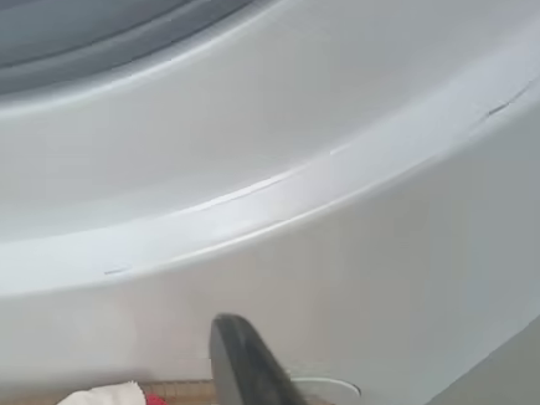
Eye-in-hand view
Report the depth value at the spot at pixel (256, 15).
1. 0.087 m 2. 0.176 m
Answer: 2. 0.176 m
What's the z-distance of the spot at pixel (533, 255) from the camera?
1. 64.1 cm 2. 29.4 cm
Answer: 2. 29.4 cm
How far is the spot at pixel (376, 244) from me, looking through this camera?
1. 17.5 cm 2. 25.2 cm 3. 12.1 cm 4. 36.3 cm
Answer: 2. 25.2 cm
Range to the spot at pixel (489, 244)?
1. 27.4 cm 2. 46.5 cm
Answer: 1. 27.4 cm
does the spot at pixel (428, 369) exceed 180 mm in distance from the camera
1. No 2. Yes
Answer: 2. Yes
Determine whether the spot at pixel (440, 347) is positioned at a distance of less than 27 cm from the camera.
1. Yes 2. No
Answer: 2. No
